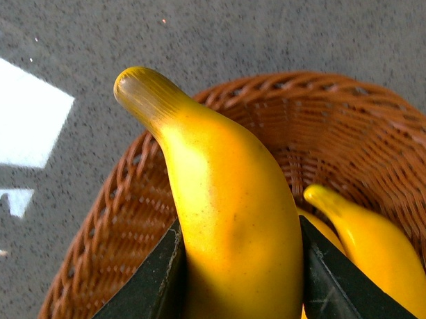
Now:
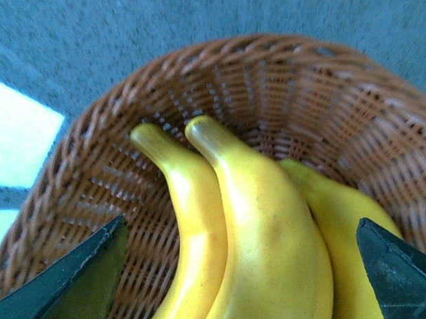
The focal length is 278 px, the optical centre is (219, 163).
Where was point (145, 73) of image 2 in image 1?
hidden
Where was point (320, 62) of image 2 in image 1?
[355, 101]
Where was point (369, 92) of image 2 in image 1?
[399, 130]
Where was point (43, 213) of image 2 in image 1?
[102, 231]
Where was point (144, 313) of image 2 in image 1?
hidden
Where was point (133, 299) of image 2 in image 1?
hidden
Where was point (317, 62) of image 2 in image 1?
[354, 101]
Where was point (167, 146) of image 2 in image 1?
hidden
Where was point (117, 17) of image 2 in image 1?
[152, 31]
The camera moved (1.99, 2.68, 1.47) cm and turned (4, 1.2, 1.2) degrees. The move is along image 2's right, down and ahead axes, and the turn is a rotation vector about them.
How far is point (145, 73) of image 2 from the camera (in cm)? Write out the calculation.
In image 1: hidden, so can't triangulate
Depth by eye ≈ 14.7 cm
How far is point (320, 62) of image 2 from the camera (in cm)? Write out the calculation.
In image 1: (355, 101)
Lens distortion: small
Corrected for the turn = (355, 101) rotated by (-4, -1.2, -1.2) degrees = (345, 119)
Parallax in y = 119 - 62 = 57 px
Pixels from centre = 119 - 163 = -44 px
Depth = (focal length × move down - pixels from centre × move ahead) / parallax = (278 × 2.68 - (-44) × 1.47) / 57 = (745.04 - (-64.68)) / 57 = 809.72 / 57 = 14.2 cm
